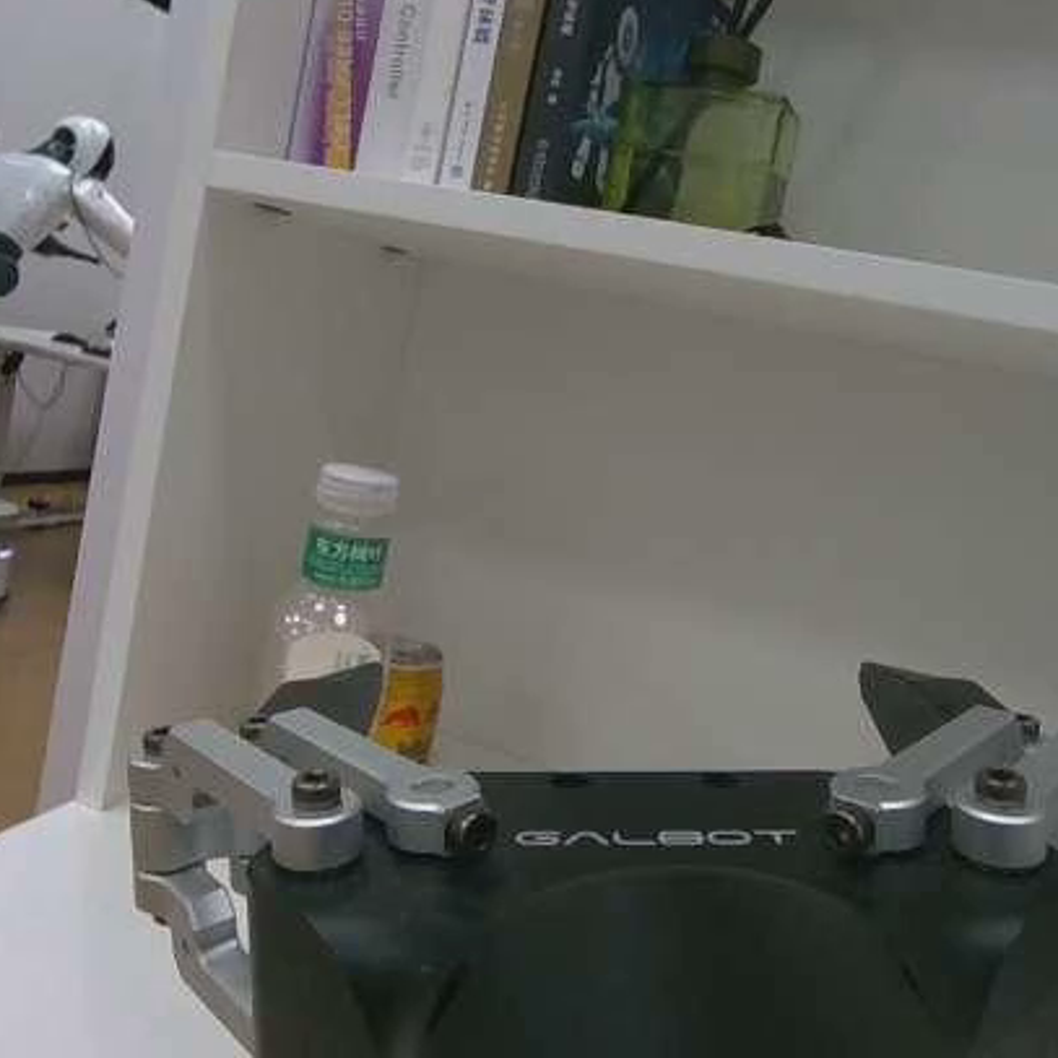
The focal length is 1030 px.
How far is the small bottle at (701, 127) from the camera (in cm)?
54.7
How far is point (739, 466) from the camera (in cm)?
65.7
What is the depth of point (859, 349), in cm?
63.3
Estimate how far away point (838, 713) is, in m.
0.64
